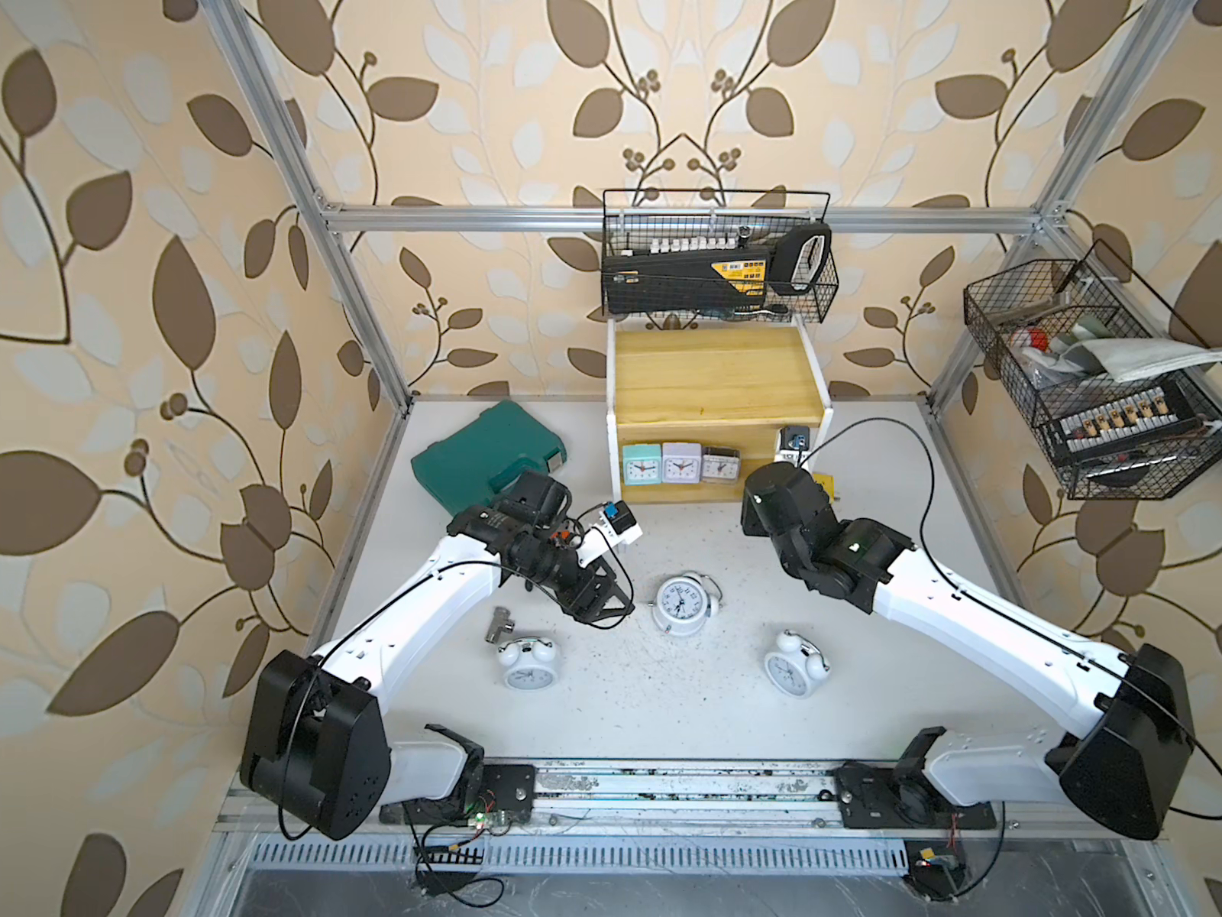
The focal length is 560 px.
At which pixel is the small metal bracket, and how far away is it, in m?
(500, 631), 0.895 m
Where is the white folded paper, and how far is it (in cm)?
(1121, 360), 64.8 cm
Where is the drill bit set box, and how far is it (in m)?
(1161, 413), 0.659 m
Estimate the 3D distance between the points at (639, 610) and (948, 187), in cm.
85.4
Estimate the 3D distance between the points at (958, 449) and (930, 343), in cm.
23.9
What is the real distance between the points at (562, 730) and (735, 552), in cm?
40.6
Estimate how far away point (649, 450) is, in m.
0.862
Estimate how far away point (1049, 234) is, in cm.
90.8
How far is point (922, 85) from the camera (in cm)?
79.4
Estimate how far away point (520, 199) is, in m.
0.927
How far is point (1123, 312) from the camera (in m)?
0.753
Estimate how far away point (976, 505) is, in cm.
111.0
